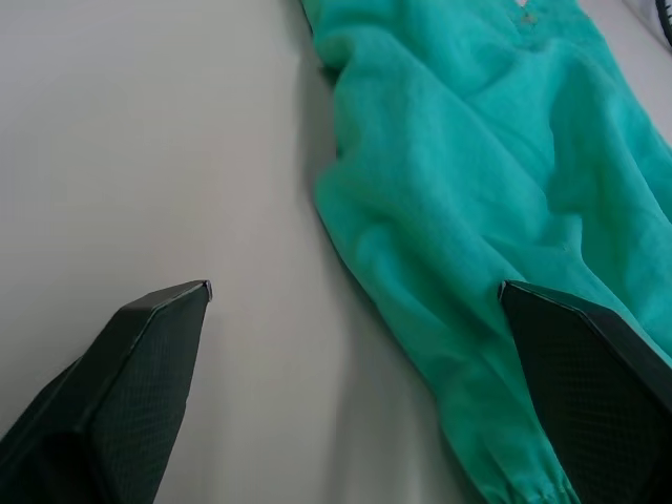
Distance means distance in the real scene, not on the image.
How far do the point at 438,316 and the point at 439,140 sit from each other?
5.4 centimetres

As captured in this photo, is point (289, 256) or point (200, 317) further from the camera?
point (289, 256)

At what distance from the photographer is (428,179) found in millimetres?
119

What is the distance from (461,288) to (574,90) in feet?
0.387

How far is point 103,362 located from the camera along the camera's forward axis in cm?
6.2

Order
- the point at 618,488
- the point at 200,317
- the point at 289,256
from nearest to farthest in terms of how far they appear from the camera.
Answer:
the point at 618,488
the point at 200,317
the point at 289,256

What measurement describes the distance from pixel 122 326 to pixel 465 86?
145 mm

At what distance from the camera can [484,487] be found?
104mm

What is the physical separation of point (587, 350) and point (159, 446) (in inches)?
2.98

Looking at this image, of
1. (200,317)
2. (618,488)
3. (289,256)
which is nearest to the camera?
(618,488)

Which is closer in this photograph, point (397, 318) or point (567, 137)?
point (397, 318)

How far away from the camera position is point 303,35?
0.191 meters

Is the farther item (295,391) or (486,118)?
(486,118)

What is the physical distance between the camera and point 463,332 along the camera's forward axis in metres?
0.110

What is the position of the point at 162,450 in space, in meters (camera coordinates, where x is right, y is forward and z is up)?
(-0.031, 0.074, -0.037)

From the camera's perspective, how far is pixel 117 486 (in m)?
0.060

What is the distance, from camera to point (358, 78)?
5.70 inches

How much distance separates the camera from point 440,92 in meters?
0.136

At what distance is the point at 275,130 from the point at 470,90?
0.251 feet

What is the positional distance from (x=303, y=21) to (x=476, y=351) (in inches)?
6.62

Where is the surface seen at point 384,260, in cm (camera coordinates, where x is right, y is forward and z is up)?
(1.4, 11.7, -0.4)

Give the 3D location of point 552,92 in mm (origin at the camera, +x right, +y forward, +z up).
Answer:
(90, 171, 64)

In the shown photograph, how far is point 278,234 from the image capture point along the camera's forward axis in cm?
13.0
